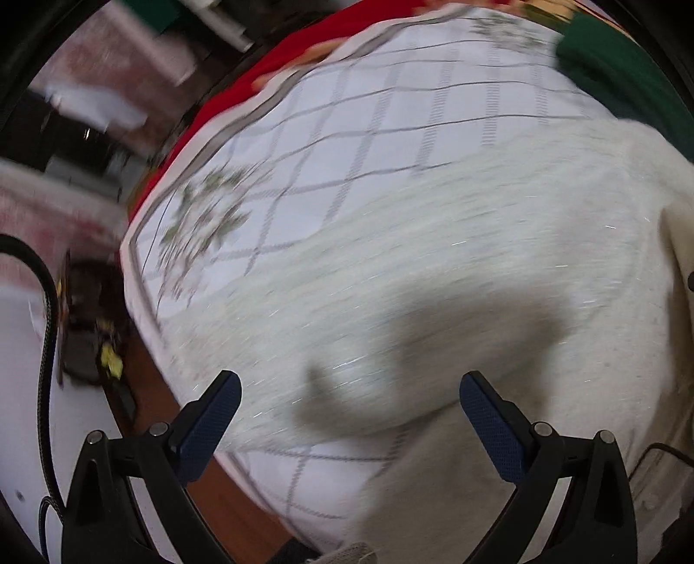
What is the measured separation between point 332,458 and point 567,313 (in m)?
0.21

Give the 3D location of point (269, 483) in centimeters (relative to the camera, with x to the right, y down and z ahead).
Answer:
(-7.3, 17.2, 18.6)

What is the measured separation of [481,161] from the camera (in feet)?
0.60

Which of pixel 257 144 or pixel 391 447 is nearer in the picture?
pixel 391 447

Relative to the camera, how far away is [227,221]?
0.24 metres

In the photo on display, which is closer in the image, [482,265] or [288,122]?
[482,265]

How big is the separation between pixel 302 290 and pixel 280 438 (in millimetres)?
124

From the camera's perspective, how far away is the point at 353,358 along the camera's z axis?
185mm

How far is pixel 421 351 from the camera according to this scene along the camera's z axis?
0.17 meters

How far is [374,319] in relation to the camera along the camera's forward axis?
18.6cm

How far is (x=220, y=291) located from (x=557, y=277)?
0.934 feet

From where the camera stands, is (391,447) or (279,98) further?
(279,98)

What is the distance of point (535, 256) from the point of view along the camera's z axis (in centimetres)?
16.0

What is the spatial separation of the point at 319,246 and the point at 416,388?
0.13 meters

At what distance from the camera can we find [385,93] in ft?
0.72

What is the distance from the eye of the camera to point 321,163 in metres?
0.22

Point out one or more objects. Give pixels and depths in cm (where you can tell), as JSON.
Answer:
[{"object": "green garment", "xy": [625, 83]}, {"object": "cream fuzzy cardigan", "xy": [456, 269], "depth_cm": 17.6}, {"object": "red blanket", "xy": [227, 95], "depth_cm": 28.2}]

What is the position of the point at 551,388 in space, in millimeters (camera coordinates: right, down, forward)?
(143, 69, 141)
